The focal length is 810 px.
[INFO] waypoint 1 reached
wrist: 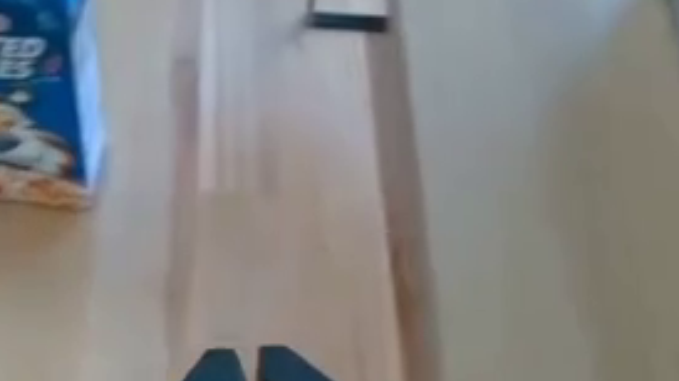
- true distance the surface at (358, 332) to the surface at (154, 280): 9.0 cm
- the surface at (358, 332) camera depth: 34.5 cm
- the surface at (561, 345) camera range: 18.8 cm
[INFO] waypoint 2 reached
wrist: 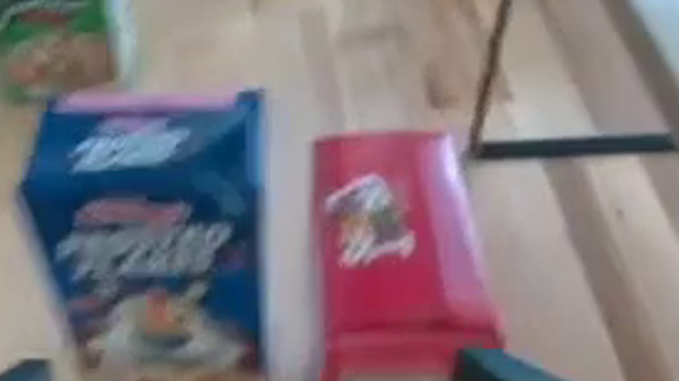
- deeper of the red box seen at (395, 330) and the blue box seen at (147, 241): The blue box
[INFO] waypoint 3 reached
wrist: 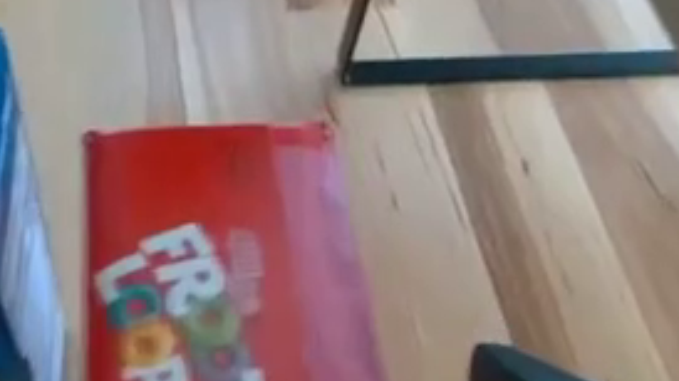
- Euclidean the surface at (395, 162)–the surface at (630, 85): 9.9 cm
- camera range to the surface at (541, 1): 34.3 cm
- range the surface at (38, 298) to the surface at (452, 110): 17.9 cm
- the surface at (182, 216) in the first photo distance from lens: 36.4 cm
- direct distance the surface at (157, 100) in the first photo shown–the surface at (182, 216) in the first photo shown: 7.2 cm
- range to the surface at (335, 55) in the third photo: 30.9 cm
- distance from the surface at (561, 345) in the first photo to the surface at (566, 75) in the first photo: 8.4 cm
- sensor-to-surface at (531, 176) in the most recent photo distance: 29.1 cm
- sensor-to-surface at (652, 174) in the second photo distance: 40.8 cm
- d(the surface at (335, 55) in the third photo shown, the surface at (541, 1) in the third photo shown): 9.0 cm
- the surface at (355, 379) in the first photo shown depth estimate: 33.2 cm
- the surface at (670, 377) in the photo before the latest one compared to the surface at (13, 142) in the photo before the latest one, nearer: The surface at (670, 377) in the photo before the latest one
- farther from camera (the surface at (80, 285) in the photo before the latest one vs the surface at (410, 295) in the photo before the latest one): The surface at (80, 285) in the photo before the latest one
